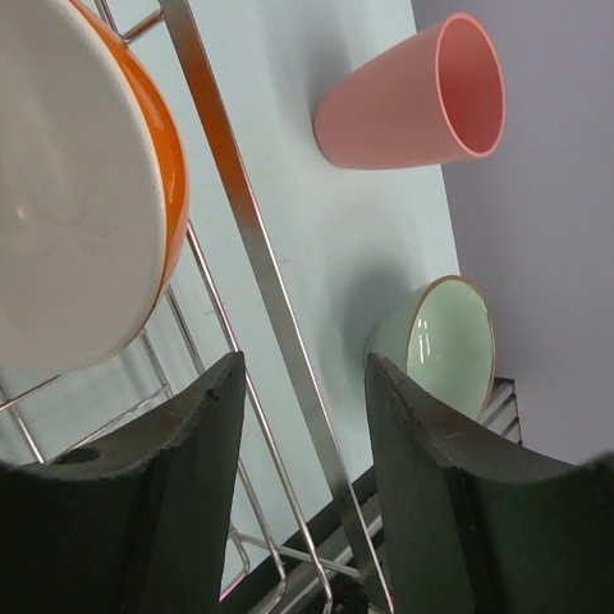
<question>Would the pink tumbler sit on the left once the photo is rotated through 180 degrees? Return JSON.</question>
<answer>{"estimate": "yes"}</answer>
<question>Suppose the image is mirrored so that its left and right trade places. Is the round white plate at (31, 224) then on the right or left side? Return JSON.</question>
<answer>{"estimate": "right"}</answer>
